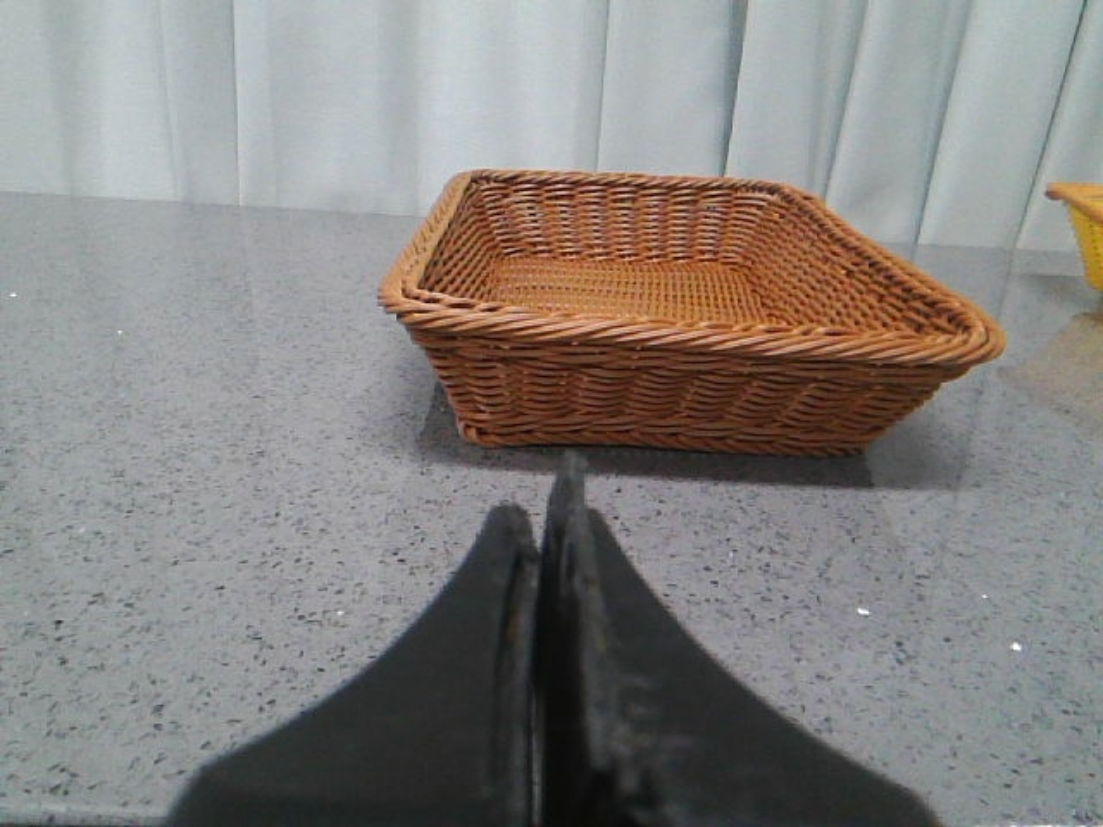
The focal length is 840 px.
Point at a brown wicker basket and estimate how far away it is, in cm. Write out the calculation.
Location: (690, 379)
Edge pixels: (383, 305), (993, 321)
Size in pixels = √((993 − 383)² + (321 − 305)²) = 610 px
True size ≈ 23.6 cm
Depth = focal length × true size ÷ size in pixels = 840 × 23.6 ÷ 610 = 32.5 cm
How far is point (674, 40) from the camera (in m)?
0.719
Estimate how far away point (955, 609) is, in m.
0.270
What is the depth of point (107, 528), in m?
0.284
